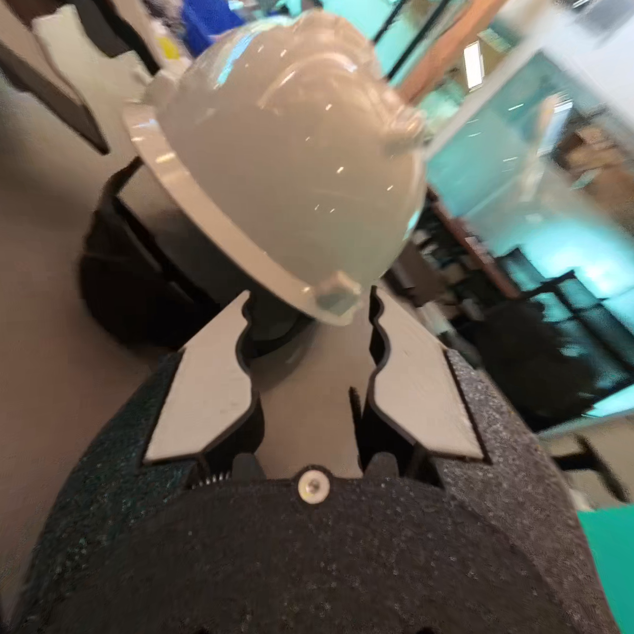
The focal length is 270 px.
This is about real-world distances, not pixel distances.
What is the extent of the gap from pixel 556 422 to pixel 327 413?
1164mm

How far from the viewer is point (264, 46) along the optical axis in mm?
124

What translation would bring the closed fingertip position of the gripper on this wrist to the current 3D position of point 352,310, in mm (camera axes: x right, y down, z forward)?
(25, 11, 33)

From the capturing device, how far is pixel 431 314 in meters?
0.632

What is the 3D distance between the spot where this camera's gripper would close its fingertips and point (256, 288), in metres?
0.099

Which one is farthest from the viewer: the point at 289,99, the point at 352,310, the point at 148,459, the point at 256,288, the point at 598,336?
the point at 598,336

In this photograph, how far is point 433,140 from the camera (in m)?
3.495

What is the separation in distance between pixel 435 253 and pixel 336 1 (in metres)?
4.050

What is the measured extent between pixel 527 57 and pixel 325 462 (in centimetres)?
459.8

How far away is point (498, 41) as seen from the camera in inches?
124.19

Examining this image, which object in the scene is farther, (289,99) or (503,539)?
(289,99)

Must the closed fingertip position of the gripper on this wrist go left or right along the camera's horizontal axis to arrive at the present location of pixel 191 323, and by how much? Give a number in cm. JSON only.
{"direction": "left", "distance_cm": 7.1}

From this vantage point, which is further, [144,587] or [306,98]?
[306,98]

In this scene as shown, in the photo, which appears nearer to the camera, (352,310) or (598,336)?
(352,310)

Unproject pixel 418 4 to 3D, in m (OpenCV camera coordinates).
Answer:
(1.391, -4.276, 3.643)

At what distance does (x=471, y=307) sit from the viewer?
2.821 ft

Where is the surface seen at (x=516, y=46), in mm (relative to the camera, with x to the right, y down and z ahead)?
(2196, -2982, 2931)

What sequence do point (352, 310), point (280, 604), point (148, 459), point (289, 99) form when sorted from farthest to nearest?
point (352, 310), point (289, 99), point (148, 459), point (280, 604)

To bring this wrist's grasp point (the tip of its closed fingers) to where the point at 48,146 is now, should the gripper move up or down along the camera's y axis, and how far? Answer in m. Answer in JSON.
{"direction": "up", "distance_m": 0.109}

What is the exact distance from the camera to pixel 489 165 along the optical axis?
3253 millimetres

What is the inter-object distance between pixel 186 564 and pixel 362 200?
143 mm

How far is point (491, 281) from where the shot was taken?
1616mm

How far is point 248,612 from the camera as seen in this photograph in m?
0.038

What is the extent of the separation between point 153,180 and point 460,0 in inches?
195.94

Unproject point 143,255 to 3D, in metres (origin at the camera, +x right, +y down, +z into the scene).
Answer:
(-0.091, -0.033, 0.140)

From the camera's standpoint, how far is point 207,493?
0.166 feet

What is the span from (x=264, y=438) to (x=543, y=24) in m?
4.727
